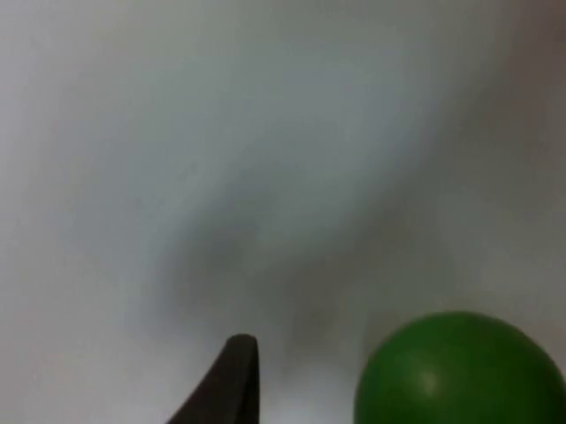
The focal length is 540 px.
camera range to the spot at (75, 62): 5.1 inches.
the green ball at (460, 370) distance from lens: 4.2 inches.
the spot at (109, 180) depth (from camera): 5.2 inches.
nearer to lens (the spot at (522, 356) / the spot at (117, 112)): The spot at (522, 356).
